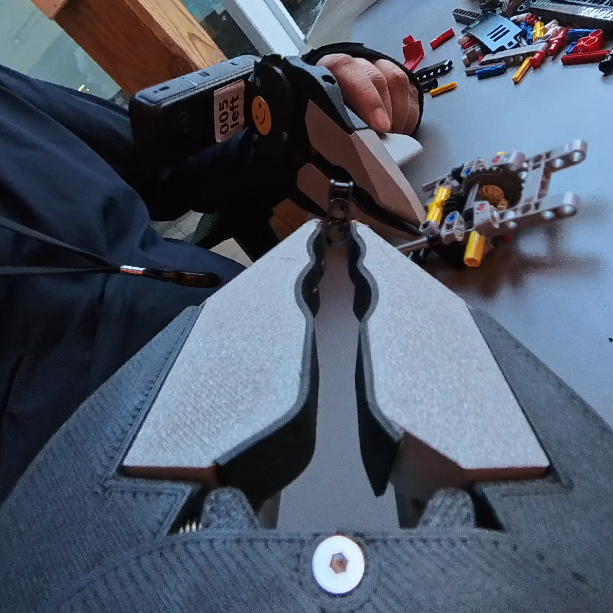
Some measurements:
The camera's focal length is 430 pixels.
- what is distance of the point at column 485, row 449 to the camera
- 3 in
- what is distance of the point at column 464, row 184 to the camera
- 8 in
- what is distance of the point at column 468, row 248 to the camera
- 7 in
